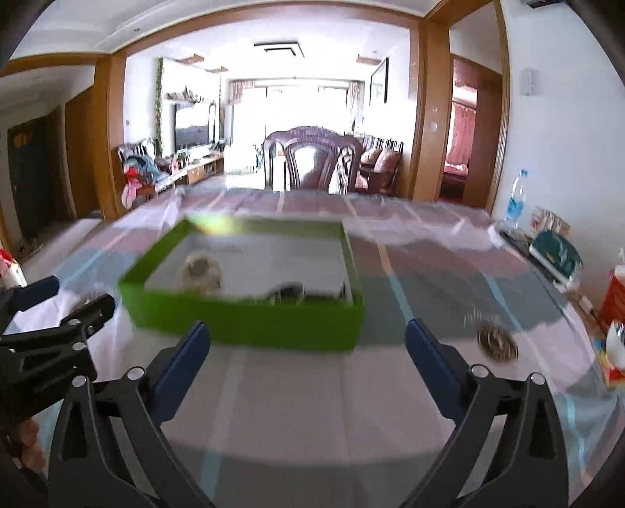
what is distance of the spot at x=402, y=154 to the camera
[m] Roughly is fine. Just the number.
2.3
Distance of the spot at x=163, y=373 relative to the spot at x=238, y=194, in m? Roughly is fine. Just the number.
0.7
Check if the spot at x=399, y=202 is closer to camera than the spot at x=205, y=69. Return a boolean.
True
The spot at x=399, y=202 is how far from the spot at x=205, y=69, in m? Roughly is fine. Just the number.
5.3
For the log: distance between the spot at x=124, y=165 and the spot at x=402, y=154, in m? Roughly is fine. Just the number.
3.3
